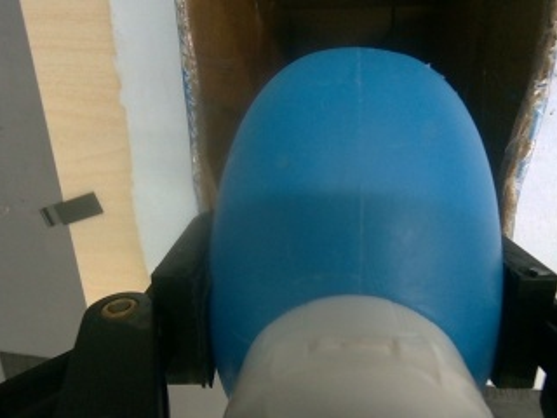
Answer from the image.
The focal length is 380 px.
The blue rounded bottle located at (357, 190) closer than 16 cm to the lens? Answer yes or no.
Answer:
yes
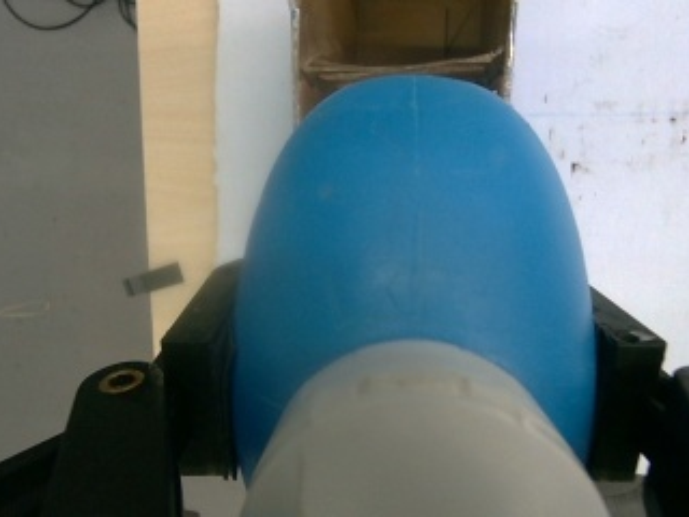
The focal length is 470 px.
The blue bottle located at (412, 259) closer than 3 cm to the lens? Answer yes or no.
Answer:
no
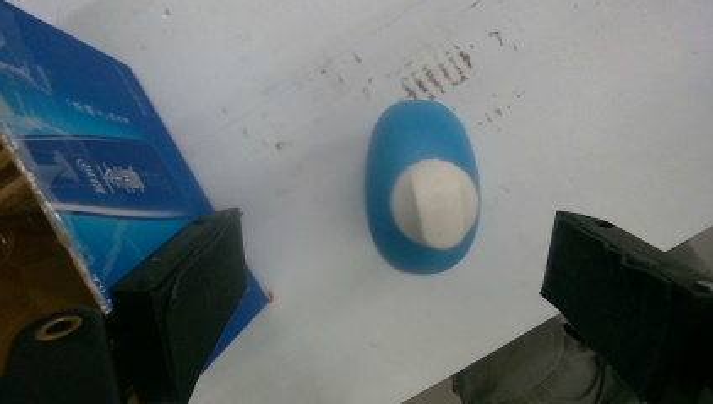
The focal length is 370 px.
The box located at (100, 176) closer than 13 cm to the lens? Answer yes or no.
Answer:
no
